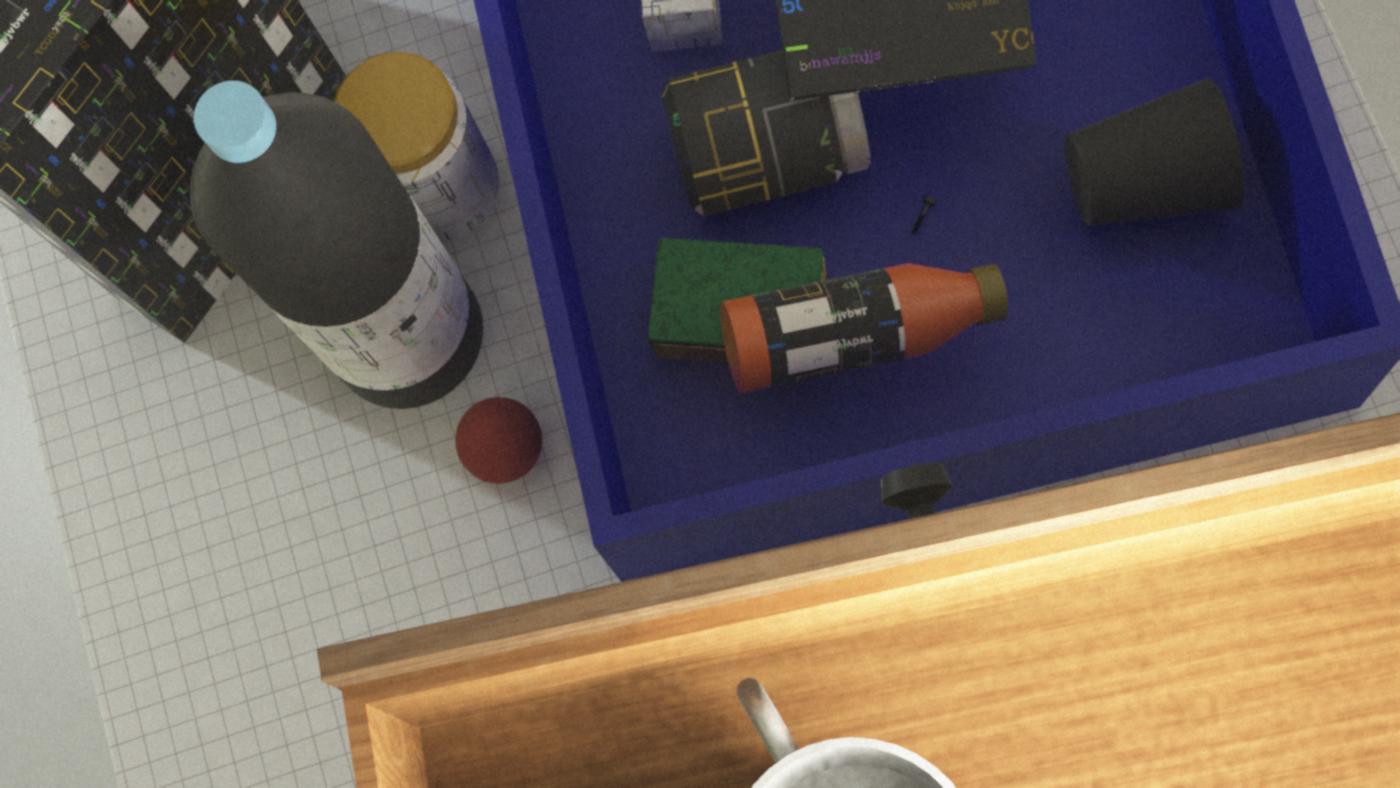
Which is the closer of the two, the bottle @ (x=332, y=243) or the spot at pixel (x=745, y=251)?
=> The bottle @ (x=332, y=243)
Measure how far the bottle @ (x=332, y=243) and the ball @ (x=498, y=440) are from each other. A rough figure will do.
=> Approx. 20 centimeters
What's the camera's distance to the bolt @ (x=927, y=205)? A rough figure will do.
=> Approx. 113 centimeters
